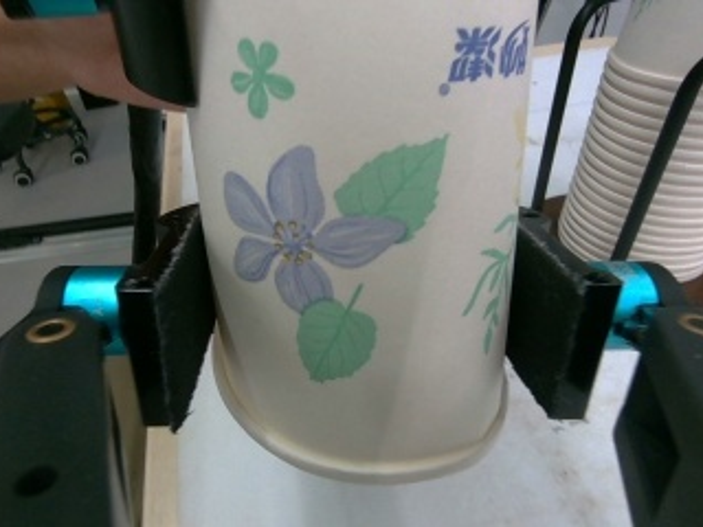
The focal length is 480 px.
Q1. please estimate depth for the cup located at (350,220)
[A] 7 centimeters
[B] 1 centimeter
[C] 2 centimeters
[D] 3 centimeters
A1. [A] 7 centimeters

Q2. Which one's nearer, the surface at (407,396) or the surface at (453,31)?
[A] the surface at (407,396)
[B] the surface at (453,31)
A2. [B] the surface at (453,31)

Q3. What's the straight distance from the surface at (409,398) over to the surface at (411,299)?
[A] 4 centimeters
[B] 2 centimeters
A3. [B] 2 centimeters

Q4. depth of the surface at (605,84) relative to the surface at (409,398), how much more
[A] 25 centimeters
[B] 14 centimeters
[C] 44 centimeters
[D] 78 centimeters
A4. [B] 14 centimeters

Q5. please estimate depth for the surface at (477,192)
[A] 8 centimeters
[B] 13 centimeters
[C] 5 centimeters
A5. [A] 8 centimeters

